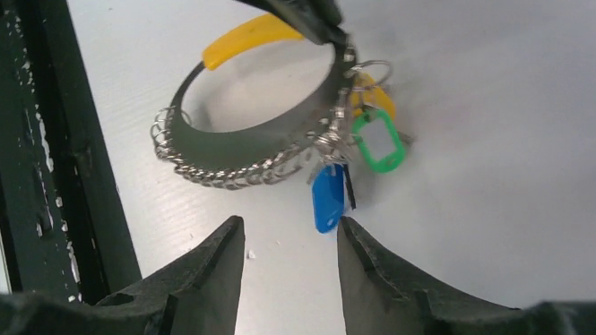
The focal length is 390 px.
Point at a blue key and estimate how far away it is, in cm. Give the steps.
Position in the image: (327, 199)
Edges: (312, 199), (345, 198)
Apparent size = √((345 − 312)² + (199 − 198)²) = 33 px
True size ≈ 1.8 cm
Distance = focal length × true size / apparent size = 390 × 1.8 / 33 = 21.3 cm
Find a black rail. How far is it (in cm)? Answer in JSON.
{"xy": [1, 145], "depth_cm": 27.3}
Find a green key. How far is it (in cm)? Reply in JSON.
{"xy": [380, 142], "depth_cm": 21.2}
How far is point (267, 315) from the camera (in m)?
0.22
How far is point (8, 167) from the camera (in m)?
0.27
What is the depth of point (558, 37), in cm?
23.0
